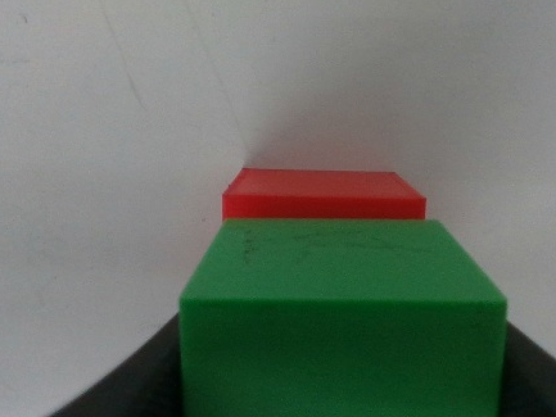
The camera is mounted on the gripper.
Checking: how far is point (217, 102) from my camera right now? Tell me briefly.
Maybe 18 centimetres.
In this picture, how far from the camera is point (19, 302)? Tell me briefly.
I'd estimate 20 centimetres.
How far would I have to move to get from point (420, 102) to point (1, 54) in a straight line? Tell me briefly.
approx 13 centimetres
Say the depth of point (519, 245). Tell me briefly.
19 centimetres or so.
Camera-to-point (534, 72) range? Tell me briefly.
18 centimetres from the camera.
Looking at this photo, what's the depth of point (407, 91)? Tell me briefly.
Looks like 18 centimetres.
What depth would a depth sensor at the camera report for point (420, 102)? Tell me briefly.
Maybe 18 centimetres.
What's the spatial distance between point (407, 91) and point (217, 102)? Tell me briefly.
Around 6 centimetres.
